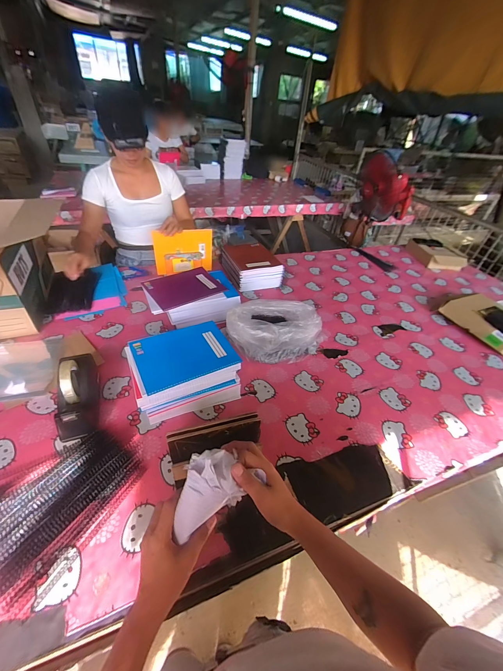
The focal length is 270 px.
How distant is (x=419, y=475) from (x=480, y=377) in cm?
55.5

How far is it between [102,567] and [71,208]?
2191 millimetres

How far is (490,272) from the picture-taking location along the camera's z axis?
1849 millimetres

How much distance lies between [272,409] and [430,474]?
16.67 inches

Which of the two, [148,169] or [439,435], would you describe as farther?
[148,169]

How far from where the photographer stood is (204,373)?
2.377 ft

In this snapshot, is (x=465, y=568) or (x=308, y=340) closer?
(x=308, y=340)

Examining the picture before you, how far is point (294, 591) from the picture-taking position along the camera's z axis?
118.7 centimetres

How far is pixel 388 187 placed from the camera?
6.430 ft

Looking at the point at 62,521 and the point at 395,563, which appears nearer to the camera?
the point at 62,521

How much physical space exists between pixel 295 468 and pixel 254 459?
29.5cm

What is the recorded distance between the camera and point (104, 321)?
1014mm

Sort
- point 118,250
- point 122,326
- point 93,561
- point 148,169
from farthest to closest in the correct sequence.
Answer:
point 118,250
point 148,169
point 122,326
point 93,561

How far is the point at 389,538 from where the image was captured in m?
1.420

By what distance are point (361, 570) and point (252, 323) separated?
1.966 ft

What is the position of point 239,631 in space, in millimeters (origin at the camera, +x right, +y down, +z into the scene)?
(-46, 1177, 1091)

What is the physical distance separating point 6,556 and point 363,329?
1.165m

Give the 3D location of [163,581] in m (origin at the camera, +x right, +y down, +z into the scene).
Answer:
(-0.117, 0.325, 0.362)

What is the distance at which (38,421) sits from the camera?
692 mm

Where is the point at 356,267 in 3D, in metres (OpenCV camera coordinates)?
(0.599, -0.389, 1.567)

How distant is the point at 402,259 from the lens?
5.600 feet

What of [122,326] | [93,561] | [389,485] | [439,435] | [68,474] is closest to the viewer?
[93,561]

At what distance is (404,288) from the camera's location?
57.14 inches
